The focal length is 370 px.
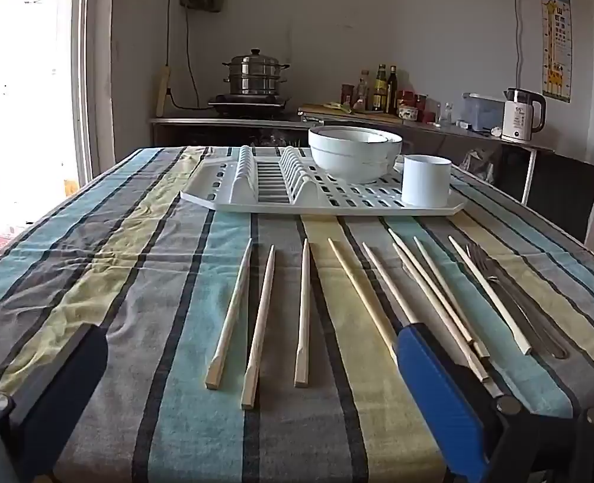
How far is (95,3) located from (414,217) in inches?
52.33

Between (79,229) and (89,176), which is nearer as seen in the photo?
(79,229)

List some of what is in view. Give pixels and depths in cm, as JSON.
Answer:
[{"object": "white cup", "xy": [426, 176], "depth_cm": 45.0}, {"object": "desk", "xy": [114, 289], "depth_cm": 26.0}, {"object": "white drying rack", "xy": [314, 194], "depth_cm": 44.0}, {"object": "white kettle", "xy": [521, 114], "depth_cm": 130.2}, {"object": "steel steamer pot", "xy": [255, 72], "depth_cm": 148.8}]

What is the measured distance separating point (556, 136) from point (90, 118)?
2415 mm

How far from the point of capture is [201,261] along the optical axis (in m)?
0.318

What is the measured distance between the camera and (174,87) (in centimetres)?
157.0

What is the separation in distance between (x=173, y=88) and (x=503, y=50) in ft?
5.811

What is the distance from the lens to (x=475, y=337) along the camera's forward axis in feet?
0.769

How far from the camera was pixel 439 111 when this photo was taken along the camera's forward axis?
5.420ft

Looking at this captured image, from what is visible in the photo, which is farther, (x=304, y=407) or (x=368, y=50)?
(x=368, y=50)

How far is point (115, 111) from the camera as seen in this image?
1.181 m

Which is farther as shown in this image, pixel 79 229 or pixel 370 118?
pixel 370 118

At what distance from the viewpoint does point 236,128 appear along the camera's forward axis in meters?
1.592

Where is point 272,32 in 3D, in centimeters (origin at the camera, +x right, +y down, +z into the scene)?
(-10.3, -109.0, 168.3)

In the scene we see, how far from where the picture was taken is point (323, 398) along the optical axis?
186 millimetres

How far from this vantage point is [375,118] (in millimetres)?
1392

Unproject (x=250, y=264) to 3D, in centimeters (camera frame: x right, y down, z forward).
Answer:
(-4.0, 2.0, 31.8)

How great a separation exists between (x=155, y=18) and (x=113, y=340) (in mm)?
1563
